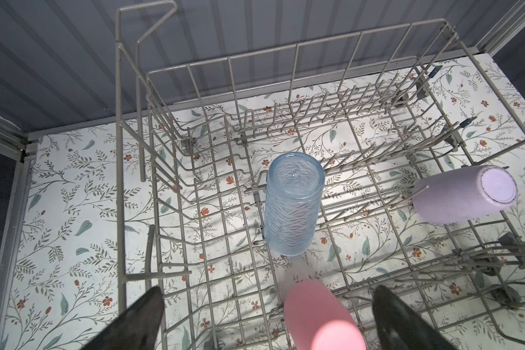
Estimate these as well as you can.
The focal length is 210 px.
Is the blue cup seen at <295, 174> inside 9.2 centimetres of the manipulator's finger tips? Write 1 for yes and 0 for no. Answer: 0
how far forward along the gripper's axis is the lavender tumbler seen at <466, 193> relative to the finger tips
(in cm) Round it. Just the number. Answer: 18
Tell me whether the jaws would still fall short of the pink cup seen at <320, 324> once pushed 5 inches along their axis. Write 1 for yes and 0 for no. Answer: 0
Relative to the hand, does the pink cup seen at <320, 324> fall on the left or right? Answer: right
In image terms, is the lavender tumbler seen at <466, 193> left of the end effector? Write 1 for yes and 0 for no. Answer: 0
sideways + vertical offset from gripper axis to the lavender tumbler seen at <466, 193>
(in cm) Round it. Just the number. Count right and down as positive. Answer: [27, 6]
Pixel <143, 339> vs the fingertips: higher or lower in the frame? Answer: lower
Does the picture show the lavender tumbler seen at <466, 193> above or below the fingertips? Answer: above
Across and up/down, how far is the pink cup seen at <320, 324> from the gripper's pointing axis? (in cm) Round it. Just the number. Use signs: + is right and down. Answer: [6, 14]
